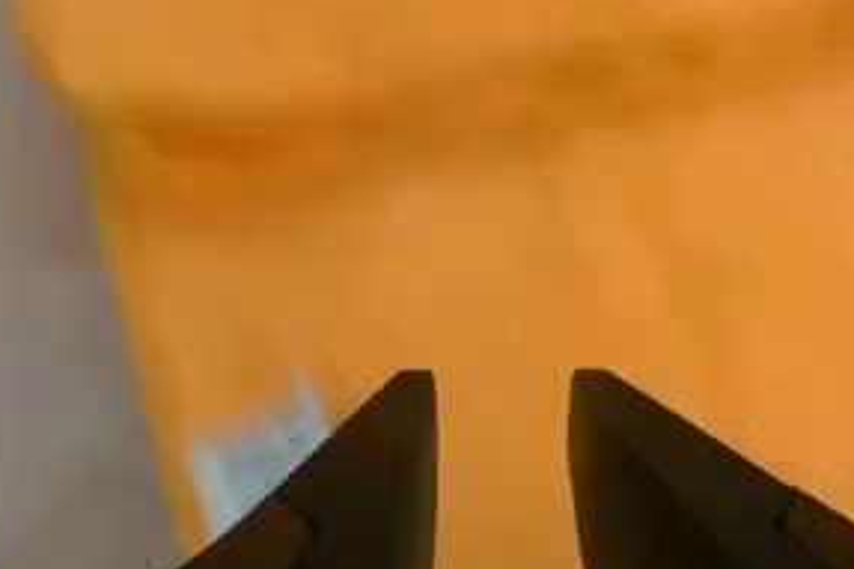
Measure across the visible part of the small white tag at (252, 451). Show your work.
Actual size: about 2.4 cm
Endpoints: (200, 497), (317, 396)
Size in the image = sqrt((317 - 200)^2 + (497 - 396)^2) = 155 px
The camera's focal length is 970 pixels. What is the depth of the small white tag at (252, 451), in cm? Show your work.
Depth = focal length * actual size / size in the image = 970 * 2.4 / 155 = 15.0 cm
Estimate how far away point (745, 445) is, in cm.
16.4
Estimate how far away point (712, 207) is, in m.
0.182
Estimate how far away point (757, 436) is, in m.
0.165
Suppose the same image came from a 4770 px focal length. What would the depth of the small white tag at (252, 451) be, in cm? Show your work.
Depth = focal length * actual size / size in the image = 4770 * 2.4 / 155 = 73.9 cm
